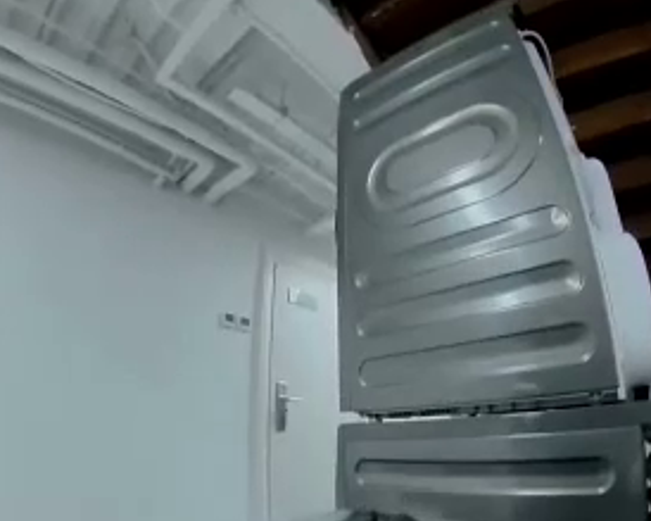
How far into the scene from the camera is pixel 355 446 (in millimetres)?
585

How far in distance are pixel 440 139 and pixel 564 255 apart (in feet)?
1.125

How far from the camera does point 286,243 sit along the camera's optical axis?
2824mm

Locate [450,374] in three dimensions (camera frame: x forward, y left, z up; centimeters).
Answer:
(51.2, -19.4, -17.5)

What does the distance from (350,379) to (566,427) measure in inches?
15.10

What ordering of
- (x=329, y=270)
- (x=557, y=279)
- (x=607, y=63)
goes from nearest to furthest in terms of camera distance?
(x=557, y=279), (x=607, y=63), (x=329, y=270)

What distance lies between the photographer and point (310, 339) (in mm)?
2709

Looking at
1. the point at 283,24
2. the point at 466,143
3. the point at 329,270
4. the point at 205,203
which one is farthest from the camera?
the point at 329,270

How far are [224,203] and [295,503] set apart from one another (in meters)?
2.131

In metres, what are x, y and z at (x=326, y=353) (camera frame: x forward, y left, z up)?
(2.792, -0.001, -0.736)

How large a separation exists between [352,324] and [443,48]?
0.660 m

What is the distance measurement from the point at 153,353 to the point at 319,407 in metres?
1.306

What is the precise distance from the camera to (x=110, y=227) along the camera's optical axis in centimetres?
188.1

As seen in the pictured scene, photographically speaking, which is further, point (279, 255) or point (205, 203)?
point (279, 255)

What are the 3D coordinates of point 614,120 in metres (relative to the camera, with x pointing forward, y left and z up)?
(1.238, -1.203, 0.663)

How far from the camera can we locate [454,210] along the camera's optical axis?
1.993 feet

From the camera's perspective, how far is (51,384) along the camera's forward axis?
4.678ft

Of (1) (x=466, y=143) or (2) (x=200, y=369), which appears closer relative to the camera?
(1) (x=466, y=143)

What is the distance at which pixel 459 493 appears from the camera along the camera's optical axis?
0.431 meters

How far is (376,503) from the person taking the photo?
0.516m

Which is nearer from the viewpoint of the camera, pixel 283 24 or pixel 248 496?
pixel 283 24

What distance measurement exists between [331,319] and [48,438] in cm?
212.4

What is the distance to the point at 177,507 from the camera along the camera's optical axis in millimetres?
1602
